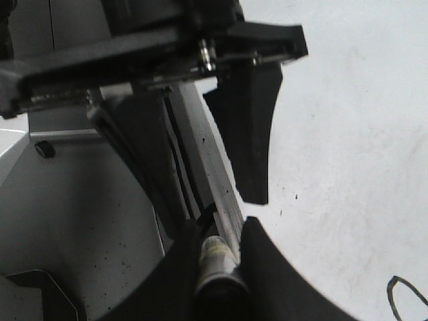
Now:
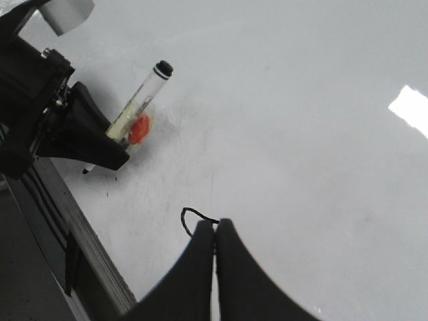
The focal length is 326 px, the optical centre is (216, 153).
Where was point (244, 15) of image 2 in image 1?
out of view
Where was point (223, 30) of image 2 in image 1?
out of view
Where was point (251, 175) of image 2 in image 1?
out of view
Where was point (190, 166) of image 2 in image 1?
[417, 219]
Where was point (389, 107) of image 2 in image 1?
out of view
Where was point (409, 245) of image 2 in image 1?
out of view
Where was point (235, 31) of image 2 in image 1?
out of view
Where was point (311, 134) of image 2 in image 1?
out of view
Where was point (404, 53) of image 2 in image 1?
out of view
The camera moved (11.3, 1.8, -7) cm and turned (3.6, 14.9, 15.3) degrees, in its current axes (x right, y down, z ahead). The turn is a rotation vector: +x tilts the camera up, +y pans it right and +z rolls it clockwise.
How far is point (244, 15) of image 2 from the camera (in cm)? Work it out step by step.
Match in image 1: out of view, so can't triangulate
Estimated depth: about 35.1 cm
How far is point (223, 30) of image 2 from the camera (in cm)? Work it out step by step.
Match in image 1: out of view, so can't triangulate
Estimated depth: about 35.5 cm
